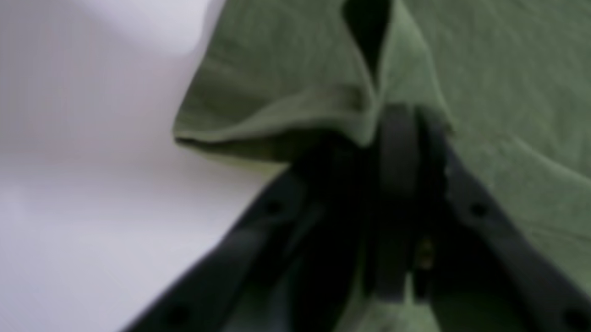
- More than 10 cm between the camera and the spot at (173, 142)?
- Yes
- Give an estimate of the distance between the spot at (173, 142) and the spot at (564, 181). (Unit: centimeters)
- Approximately 20.8 cm
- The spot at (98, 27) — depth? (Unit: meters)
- Approximately 0.233 m
